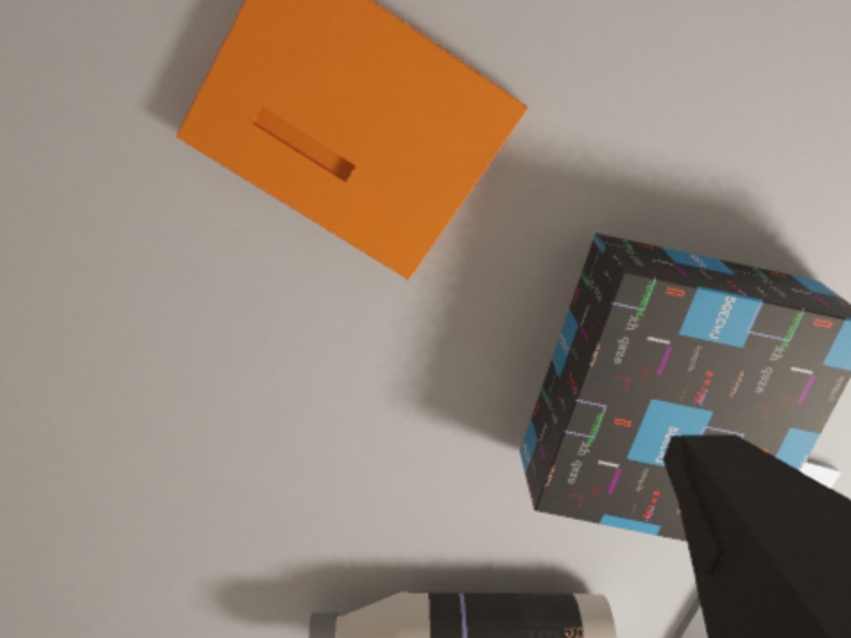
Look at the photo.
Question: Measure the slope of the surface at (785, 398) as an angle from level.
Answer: 0°

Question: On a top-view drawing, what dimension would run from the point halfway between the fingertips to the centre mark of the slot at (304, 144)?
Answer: 2 centimeters

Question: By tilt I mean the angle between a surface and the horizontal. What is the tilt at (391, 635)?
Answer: 56°

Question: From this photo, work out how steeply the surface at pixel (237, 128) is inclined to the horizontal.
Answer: 0°

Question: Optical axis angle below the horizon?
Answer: 68°

